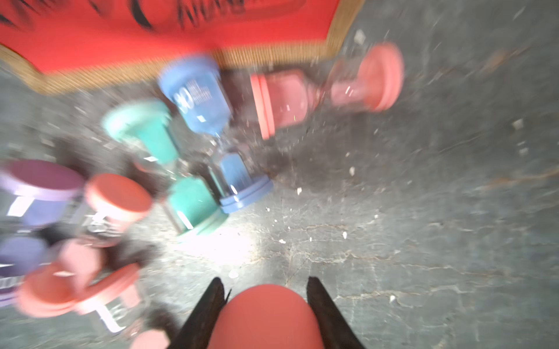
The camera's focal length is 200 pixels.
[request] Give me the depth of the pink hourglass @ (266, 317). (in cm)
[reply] 7.1cm
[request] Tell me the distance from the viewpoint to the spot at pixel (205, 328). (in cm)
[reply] 6.7cm
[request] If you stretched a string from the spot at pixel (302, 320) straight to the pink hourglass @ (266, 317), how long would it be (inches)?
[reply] 0.5in
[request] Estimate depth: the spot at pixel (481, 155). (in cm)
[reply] 18.1cm
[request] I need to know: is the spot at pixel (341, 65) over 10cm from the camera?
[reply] yes
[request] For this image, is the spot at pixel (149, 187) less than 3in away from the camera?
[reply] no
